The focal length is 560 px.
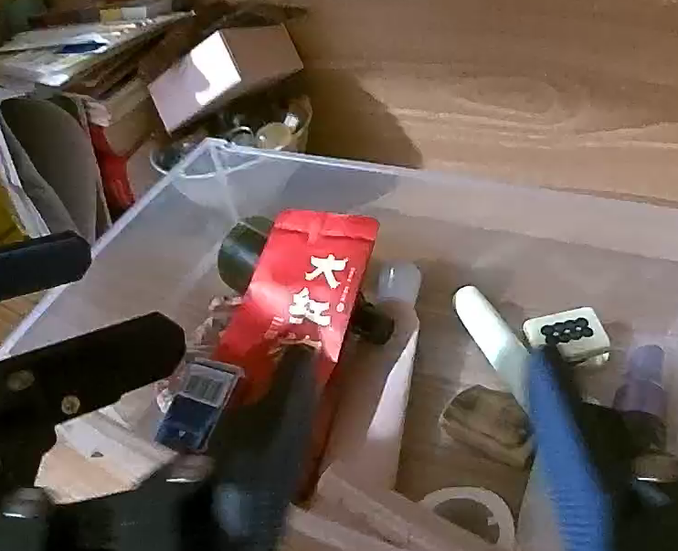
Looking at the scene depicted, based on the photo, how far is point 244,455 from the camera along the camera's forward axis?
85mm

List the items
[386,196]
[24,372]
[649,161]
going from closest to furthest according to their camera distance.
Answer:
[24,372]
[386,196]
[649,161]

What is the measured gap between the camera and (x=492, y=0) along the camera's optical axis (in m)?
0.276

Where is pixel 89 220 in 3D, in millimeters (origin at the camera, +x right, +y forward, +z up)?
(-175, 365, 34)

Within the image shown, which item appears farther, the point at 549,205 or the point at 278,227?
the point at 278,227

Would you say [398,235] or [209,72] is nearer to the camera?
[398,235]

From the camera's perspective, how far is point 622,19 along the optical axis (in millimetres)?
248

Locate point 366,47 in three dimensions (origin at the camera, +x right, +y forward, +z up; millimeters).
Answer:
(15, 333, 142)

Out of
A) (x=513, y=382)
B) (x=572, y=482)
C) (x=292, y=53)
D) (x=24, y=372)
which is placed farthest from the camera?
(x=292, y=53)

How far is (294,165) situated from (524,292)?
0.130 meters

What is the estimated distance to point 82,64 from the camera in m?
0.285

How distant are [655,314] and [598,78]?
137 mm

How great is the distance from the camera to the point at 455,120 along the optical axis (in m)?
0.339

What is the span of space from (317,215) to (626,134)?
0.611 feet

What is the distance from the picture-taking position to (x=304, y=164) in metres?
0.273

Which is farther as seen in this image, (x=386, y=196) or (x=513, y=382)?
(x=386, y=196)

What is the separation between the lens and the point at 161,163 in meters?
0.342

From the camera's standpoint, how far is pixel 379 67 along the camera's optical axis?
1.110ft

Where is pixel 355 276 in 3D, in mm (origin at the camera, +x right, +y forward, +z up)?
(7, 240, 0)

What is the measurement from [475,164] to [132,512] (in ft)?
1.062

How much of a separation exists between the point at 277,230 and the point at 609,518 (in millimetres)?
219

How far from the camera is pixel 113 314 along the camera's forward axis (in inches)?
10.03

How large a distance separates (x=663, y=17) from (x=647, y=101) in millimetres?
52
